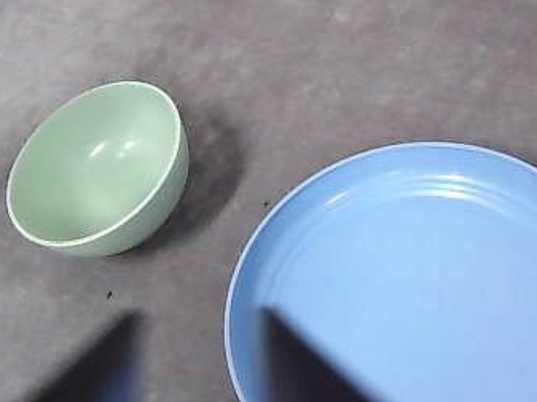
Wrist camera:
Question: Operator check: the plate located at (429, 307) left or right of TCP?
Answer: Right.

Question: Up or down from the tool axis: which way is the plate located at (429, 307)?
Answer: Down.

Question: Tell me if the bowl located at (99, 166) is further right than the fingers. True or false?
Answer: False.

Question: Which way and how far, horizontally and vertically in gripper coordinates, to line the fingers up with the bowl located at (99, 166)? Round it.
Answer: Left 7 centimeters and down 13 centimeters.

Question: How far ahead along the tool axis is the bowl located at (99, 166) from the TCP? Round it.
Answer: 41 centimeters.

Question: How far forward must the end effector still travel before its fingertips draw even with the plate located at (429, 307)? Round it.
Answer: 22 centimeters.

